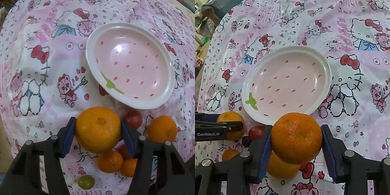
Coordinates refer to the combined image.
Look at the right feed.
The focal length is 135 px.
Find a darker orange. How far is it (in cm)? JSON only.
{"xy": [296, 137], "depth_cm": 9.1}
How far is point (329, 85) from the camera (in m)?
0.234
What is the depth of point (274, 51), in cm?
32.7
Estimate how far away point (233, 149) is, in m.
0.241
